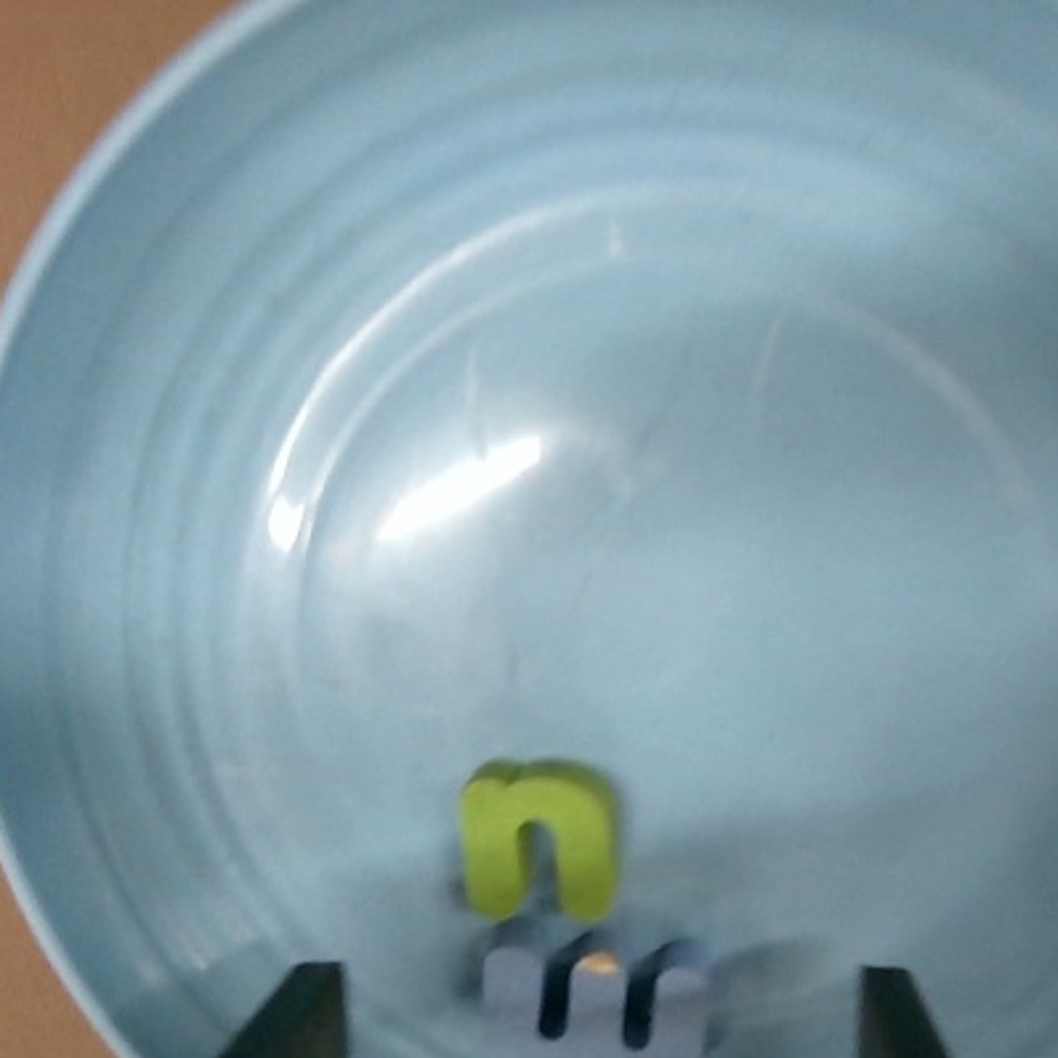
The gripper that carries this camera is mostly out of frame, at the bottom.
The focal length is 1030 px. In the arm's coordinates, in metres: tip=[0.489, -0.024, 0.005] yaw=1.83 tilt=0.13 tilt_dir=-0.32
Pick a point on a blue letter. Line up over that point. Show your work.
Blue letter: pixel (594, 995)
Going straight down, the gripper lands at: (601, 1035)
Error right in the image: about -0.001 m
Error up in the image: about 0.008 m
Image right, in the arm's axes = (cos(yaw), sin(yaw)) = (cos(1.83), sin(1.83)) = (-0.256, 0.967)
Image up, in the arm's axes = (-sin(yaw), cos(yaw)) = (-0.967, -0.256)
Move = error right * image right + error up * image up = -0.001 * (-0.256, 0.967) + 0.008 * (-0.967, -0.256) = (-0.007, -0.003) m
New position = tip + move = (0.489, -0.024) + (-0.007, -0.003) = (0.482, -0.027) m
Length of the move = sqrt((-0.007)^2 + (-0.003)^2) = 0.008 m
Lined up to begin with (within 0.02 m)? 0.008 < 0.02, so yes
